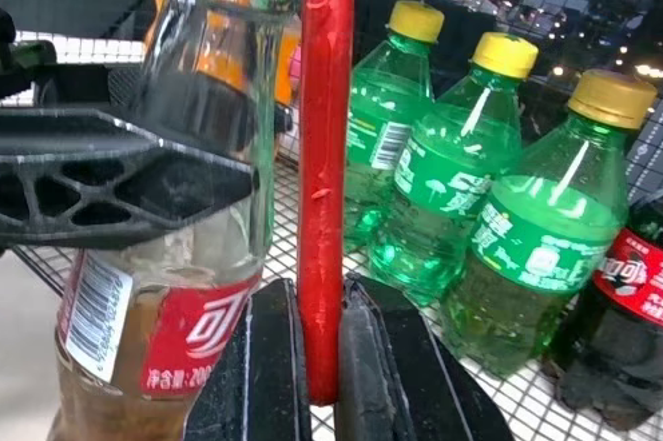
To grasp the bottle located at x=552, y=215, the gripper must open about 6 cm.
The actual length of the bottle located at x=552, y=215 is close to 16 cm.
The depth of the bottle located at x=552, y=215 is 25 cm.
